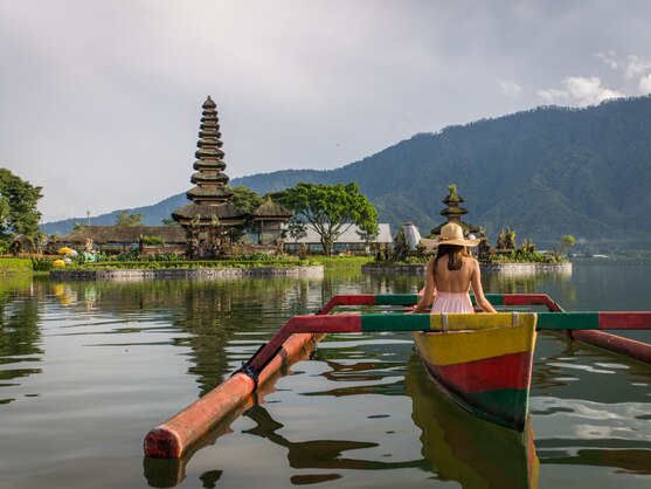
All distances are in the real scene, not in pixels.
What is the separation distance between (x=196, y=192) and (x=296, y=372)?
198 ft

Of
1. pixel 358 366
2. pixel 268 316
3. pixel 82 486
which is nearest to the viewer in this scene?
pixel 82 486

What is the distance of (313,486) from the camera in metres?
4.16

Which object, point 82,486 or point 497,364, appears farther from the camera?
point 497,364

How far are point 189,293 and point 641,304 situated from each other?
18079 millimetres

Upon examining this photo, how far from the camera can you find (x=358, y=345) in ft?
36.2

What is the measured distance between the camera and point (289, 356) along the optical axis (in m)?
8.85

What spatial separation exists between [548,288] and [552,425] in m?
25.0

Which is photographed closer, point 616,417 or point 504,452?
point 504,452

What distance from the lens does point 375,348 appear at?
1068 cm

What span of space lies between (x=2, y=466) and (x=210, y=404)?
1.68 metres

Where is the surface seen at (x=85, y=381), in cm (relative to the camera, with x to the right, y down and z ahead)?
(-325, 186, 784)

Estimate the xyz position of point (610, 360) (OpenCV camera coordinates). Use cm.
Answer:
(446, 182, 899)

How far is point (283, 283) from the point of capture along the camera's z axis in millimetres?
33575

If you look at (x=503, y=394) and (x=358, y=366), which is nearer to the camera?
(x=503, y=394)

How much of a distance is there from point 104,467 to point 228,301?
16633 mm

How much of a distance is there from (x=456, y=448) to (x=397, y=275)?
137 ft

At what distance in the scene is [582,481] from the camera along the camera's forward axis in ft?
13.7

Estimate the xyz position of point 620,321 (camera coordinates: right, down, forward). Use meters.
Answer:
(3.10, 0.81, 6.05)

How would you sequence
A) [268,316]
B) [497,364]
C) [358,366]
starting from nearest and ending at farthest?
[497,364] → [358,366] → [268,316]

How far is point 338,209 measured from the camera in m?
73.9

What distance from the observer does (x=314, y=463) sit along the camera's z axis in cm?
464

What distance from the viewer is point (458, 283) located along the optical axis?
660 centimetres
